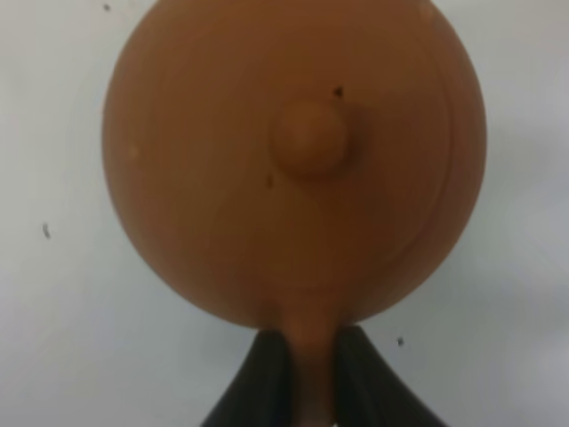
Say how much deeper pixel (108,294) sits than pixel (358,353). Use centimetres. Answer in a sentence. Pixel (108,294) is 12.1 centimetres farther back.
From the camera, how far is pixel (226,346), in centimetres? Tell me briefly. 23.2 centimetres, roughly.
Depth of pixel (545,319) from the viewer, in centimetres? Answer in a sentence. It's about 25.7 centimetres away.
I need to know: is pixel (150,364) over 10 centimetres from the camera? yes
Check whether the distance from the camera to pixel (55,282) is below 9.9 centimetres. no
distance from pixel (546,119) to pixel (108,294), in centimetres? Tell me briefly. Just about 21.0 centimetres.
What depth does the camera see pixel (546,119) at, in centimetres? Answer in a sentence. Pixel (546,119) sits about 24.9 centimetres away.
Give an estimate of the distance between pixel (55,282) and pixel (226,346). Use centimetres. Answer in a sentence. That's roughly 7.5 centimetres.
